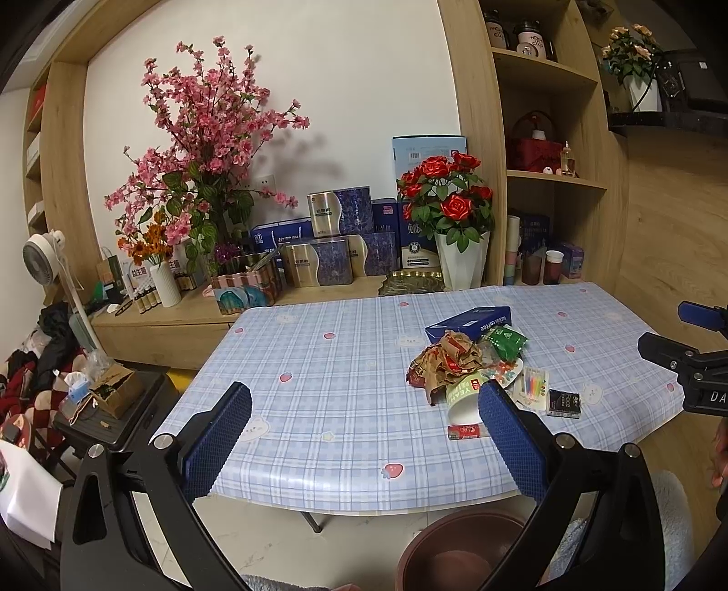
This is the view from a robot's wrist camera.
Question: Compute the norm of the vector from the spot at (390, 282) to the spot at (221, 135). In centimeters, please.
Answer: About 78.3 centimeters apart.

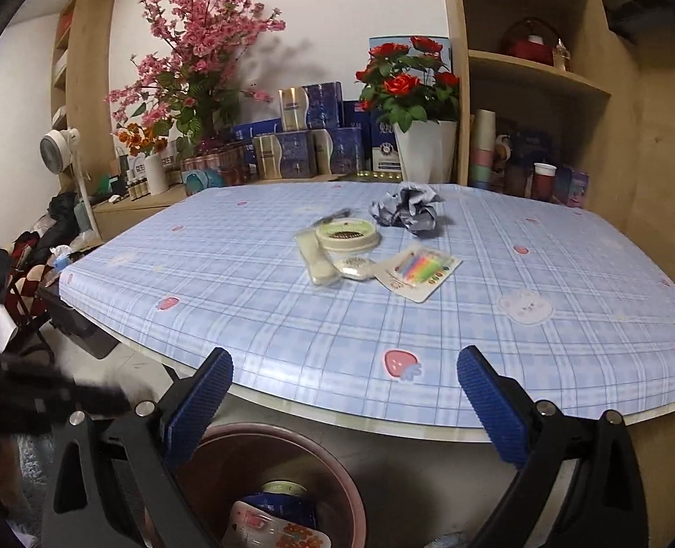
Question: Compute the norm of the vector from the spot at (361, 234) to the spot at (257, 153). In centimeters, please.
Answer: About 76.5 centimeters apart.

